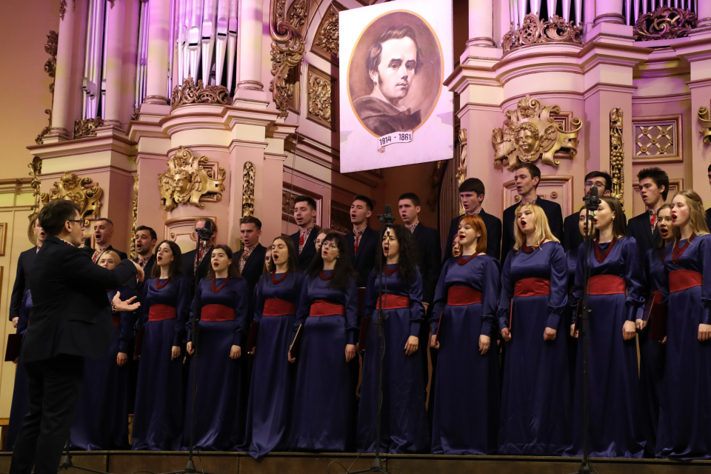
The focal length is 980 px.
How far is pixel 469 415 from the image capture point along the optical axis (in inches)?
192

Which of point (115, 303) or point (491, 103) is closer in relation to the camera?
point (115, 303)

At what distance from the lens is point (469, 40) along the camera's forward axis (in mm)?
6627

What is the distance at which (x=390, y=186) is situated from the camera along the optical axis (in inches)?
363

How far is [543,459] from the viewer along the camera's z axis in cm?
431

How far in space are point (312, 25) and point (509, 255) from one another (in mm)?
4061

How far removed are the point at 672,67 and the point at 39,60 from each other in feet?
19.4

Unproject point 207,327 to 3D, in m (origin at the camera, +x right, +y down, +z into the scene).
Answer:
(-0.87, 0.53, 5.74)

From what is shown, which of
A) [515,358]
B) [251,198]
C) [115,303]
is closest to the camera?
[115,303]

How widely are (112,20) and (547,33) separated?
13.3 feet

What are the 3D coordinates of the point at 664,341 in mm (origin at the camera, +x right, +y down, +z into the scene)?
(1430, 485, 4496)

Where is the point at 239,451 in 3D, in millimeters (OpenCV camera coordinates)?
(-635, 1176, 5340)

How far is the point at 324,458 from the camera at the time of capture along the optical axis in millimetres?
4961

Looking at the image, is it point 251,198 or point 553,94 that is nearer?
point 553,94

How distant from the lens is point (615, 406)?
14.8 feet

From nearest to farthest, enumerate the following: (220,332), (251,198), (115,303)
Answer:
(115,303) < (220,332) < (251,198)

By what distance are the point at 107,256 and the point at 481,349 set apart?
2.46 metres

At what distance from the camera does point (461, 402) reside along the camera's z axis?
4893mm

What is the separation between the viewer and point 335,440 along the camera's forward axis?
204 inches

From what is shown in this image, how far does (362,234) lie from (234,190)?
162 cm

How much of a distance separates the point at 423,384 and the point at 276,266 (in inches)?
45.8

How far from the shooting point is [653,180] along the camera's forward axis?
16.8 ft

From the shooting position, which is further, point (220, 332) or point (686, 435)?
point (220, 332)
